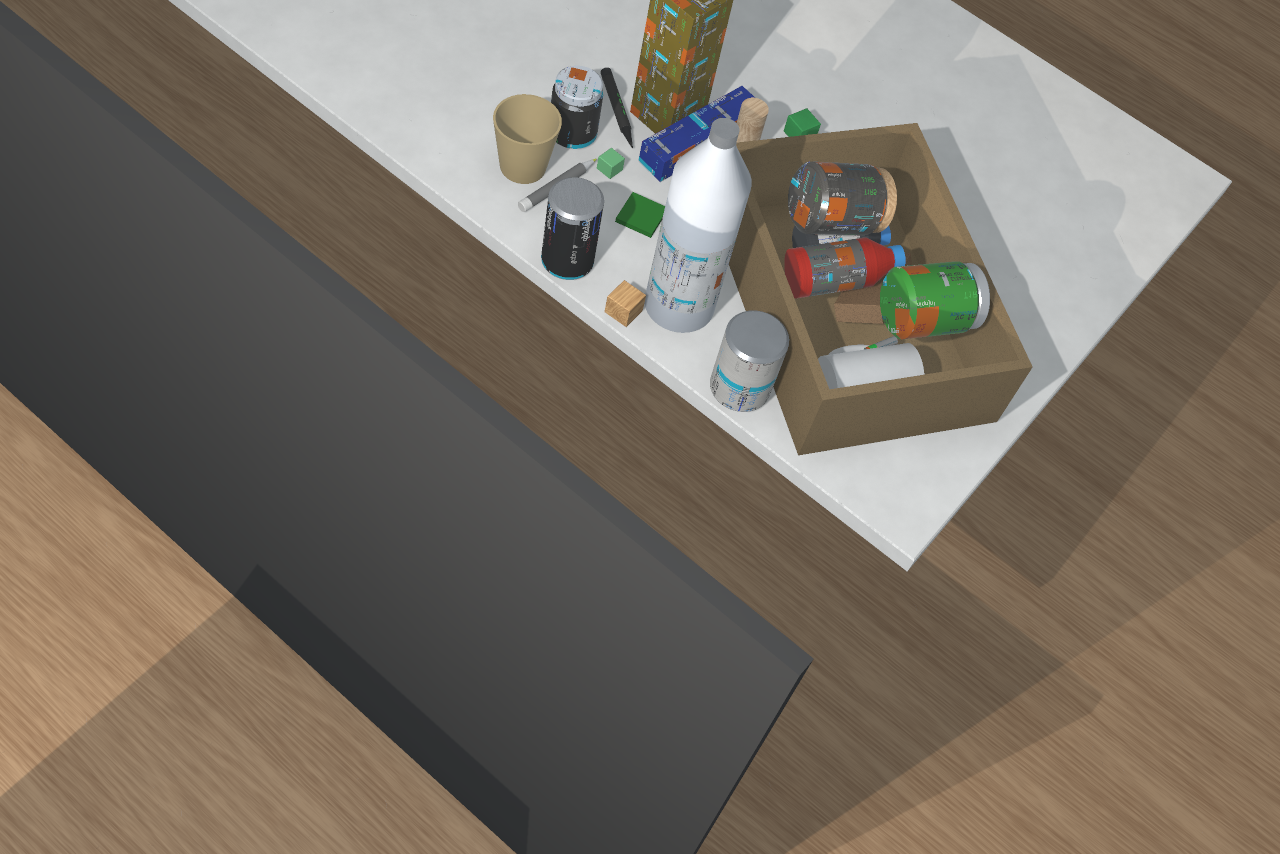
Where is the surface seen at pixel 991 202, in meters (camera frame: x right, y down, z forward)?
(0.474, -0.303, 1.946)

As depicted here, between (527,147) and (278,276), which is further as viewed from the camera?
(527,147)

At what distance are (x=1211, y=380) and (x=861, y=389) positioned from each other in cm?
143.2

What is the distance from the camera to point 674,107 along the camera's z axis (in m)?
1.86

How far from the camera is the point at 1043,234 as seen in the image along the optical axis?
1.93 metres

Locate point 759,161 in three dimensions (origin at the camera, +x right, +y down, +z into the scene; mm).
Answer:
(149, -331, 1800)

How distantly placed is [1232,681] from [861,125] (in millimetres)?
1172

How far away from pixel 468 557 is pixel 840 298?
578 mm

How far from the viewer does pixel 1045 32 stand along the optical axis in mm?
3222

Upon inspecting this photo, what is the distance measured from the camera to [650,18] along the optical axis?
5.904 feet

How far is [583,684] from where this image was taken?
58.90 inches

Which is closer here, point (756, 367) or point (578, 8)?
point (756, 367)

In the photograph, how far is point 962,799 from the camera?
224.9 cm

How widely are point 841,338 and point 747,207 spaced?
204 mm

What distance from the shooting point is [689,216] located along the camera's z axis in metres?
1.59

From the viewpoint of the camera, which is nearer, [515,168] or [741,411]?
[741,411]

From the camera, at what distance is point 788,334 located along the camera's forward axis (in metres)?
1.66
